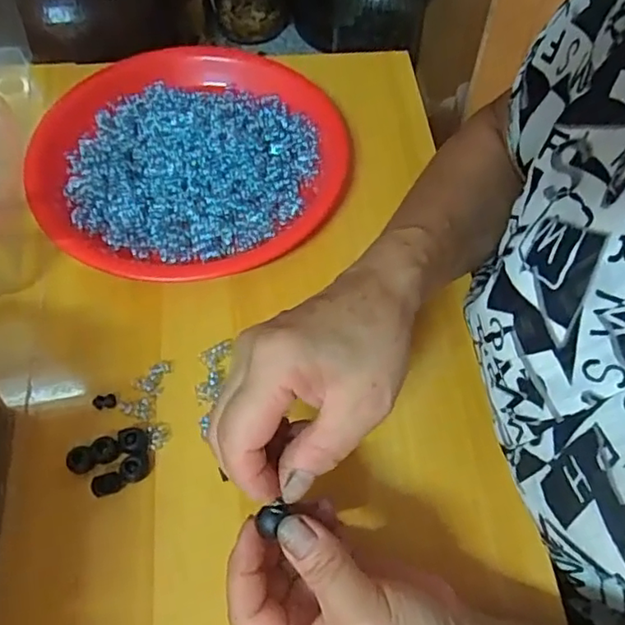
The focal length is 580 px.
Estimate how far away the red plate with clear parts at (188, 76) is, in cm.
44.2
